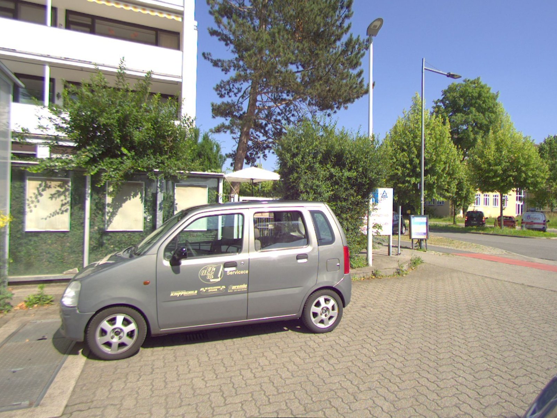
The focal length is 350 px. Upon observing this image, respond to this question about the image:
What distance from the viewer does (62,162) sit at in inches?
226

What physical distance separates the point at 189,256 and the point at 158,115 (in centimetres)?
241

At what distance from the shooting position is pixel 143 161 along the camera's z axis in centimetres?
610

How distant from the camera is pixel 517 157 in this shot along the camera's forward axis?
75.2ft

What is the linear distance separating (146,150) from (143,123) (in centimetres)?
48

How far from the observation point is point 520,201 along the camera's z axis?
61.0 meters

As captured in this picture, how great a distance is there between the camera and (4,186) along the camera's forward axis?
5342 millimetres

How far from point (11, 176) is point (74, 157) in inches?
43.3

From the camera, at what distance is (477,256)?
39.0 ft

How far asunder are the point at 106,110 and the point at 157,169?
123 centimetres

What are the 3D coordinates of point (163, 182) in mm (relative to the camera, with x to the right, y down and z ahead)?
(-2129, -481, 6462)

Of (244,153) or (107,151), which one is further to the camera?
(244,153)

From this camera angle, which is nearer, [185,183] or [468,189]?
[185,183]

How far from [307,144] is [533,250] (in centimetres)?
1331

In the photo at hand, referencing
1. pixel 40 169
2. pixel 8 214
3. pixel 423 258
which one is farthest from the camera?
pixel 423 258

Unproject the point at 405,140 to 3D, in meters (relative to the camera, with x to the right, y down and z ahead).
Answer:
(7.57, -3.89, 20.31)

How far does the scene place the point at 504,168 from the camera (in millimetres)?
23969

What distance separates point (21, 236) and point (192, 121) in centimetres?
345

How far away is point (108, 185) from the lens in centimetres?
557

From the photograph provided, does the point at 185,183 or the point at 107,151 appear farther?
the point at 185,183

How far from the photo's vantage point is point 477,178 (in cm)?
2427

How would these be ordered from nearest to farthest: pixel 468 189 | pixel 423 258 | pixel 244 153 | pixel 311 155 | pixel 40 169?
pixel 40 169, pixel 311 155, pixel 423 258, pixel 244 153, pixel 468 189

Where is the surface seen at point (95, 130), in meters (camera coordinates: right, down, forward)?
(-3.09, -1.27, 5.92)
